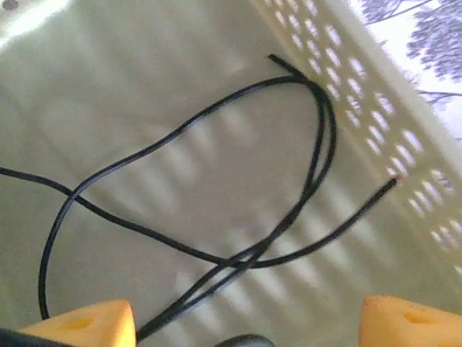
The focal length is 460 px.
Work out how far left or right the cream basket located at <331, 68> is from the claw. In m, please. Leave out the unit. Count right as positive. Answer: 0.035
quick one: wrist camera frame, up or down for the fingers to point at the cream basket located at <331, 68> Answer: up
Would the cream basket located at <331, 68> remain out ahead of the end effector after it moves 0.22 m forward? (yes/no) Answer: No.
